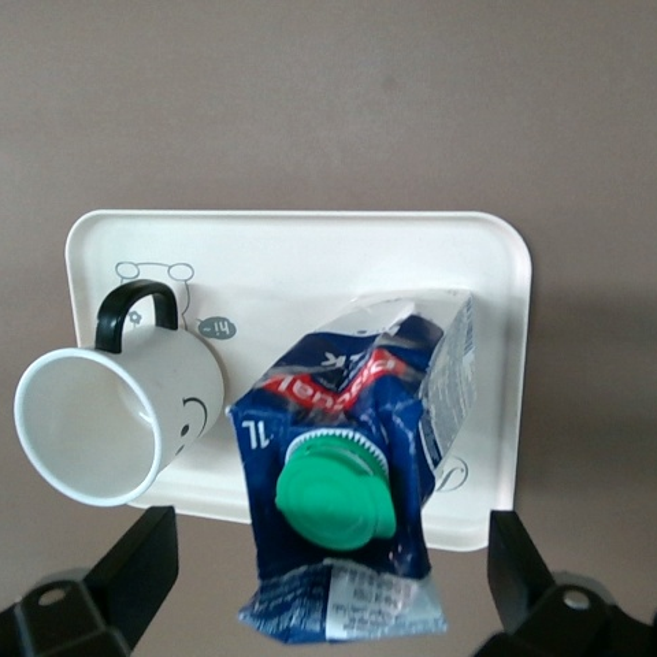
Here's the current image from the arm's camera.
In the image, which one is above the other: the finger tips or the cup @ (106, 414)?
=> The cup @ (106, 414).
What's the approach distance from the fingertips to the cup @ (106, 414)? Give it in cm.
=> Roughly 19cm.
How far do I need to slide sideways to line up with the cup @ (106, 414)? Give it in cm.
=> Left 17cm.
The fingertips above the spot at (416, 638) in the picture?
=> Yes.
